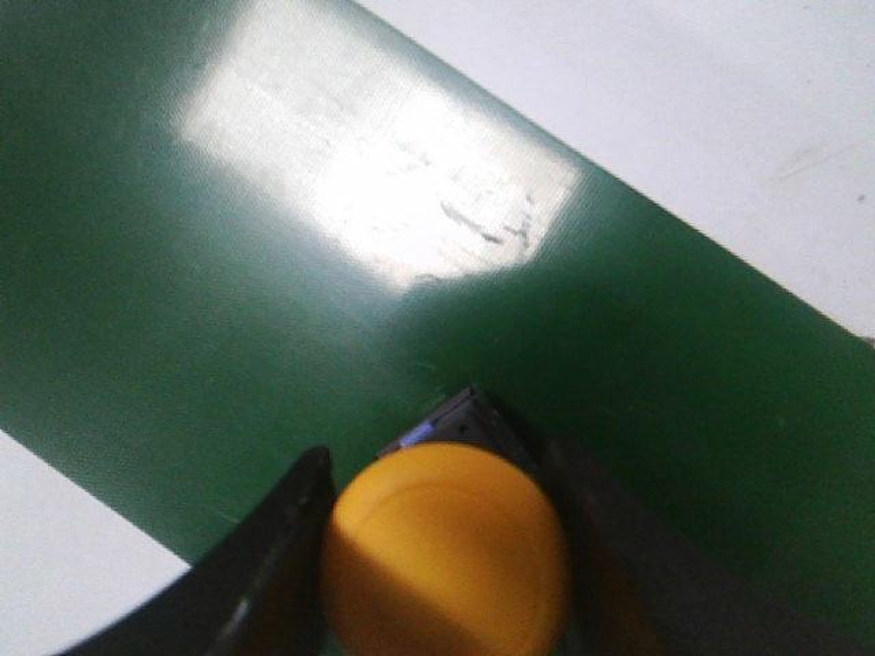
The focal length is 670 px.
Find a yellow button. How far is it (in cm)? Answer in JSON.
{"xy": [445, 554], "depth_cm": 9.3}
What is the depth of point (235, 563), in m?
0.078
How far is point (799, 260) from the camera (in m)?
0.239
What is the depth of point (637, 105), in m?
0.243
